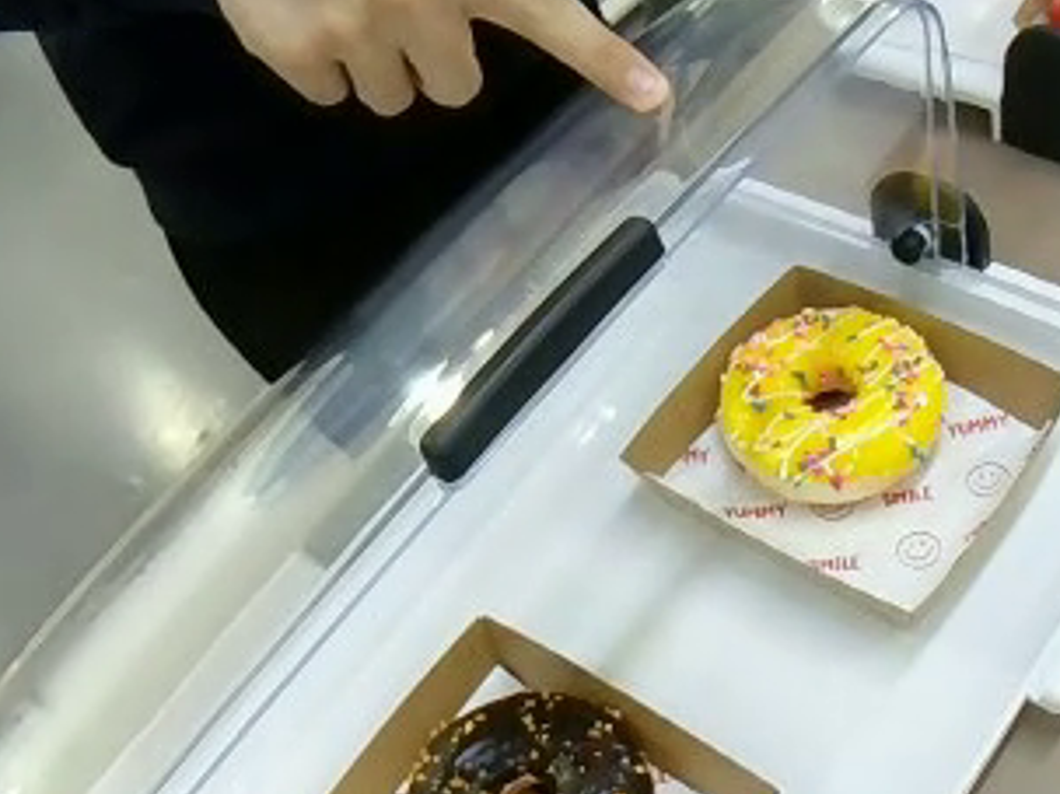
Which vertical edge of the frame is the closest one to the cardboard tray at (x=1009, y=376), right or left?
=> Right
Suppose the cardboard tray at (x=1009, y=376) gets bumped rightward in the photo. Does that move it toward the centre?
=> No
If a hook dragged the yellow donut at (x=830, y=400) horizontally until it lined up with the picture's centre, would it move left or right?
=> Left
